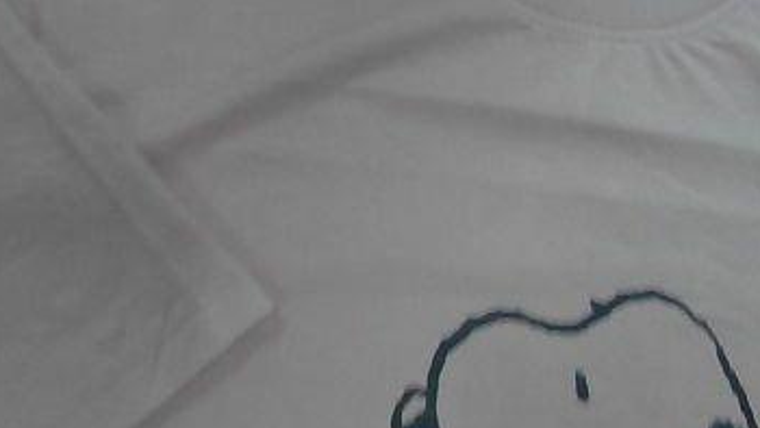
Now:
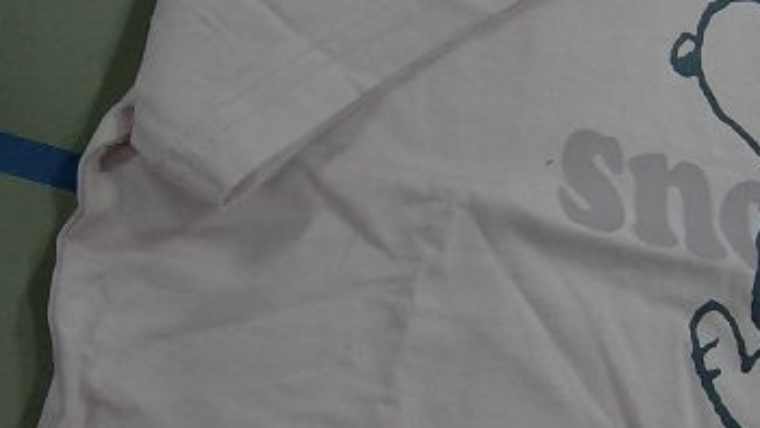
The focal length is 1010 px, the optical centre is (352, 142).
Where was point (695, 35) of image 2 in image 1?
[426, 388]
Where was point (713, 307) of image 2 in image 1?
out of view
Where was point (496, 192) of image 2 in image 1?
out of view
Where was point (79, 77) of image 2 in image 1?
out of view
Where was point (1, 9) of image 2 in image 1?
out of view
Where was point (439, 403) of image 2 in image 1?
out of view
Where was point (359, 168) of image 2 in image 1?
out of view
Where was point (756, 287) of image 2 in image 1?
out of view
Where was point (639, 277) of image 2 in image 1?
out of view
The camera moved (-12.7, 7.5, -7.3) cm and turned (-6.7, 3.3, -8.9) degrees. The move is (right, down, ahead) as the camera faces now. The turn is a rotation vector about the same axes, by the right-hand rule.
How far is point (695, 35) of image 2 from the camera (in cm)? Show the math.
Same point in image 1: (426, 388)
Lens distortion: small
Without the rotation = (426, 388) rotated by (6.7, -3.3, 8.9) degrees = (338, 270)
Shift in x = 338 − 695 = -357 px
Pixels from centre = 338 − 352 = -14 px
Depth = (focal length × move right − pixels from centre × move ahead) ÷ shift = (1010 × (-12.7) − (-14) × (-7.3)) ÷ (-357) = (-12827 − 102.2) ÷ (-357) = -12929.2 ÷ (-357) = 36.2 cm
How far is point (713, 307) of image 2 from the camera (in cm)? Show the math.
Same point in image 1: out of view, so can't triangulate
Depth by eye ≈ 34.5 cm
